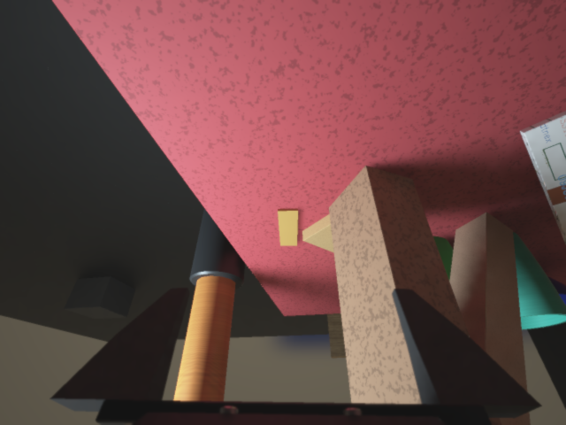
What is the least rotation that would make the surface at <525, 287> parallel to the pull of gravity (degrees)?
2°
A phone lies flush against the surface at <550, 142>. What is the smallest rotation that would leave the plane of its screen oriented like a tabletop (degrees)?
33°
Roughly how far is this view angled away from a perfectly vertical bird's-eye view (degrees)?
55°
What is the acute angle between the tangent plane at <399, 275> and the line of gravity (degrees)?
0°
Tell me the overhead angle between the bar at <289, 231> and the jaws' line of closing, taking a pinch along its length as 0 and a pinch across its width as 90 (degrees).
90°
